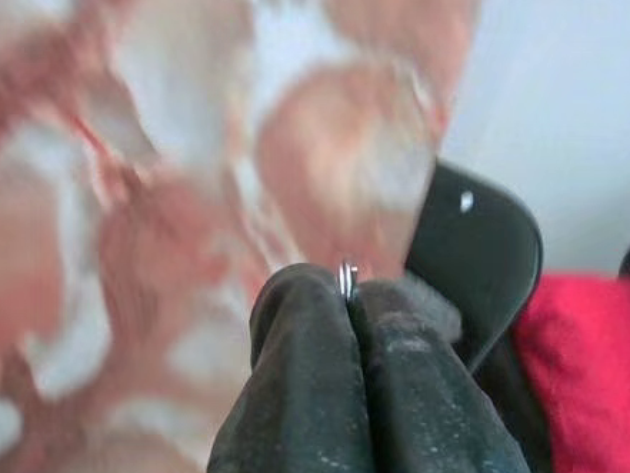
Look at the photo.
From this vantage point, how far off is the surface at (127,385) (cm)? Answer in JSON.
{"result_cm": 18.9}

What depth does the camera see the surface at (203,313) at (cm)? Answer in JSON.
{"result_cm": 20.0}

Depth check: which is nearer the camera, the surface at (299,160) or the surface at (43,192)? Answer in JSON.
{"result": "surface at (43,192)"}

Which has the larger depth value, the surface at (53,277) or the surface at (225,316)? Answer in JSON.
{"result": "surface at (225,316)"}

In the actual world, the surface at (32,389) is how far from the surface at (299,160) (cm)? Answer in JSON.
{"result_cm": 11.2}

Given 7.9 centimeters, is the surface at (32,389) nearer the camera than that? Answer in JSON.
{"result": false}

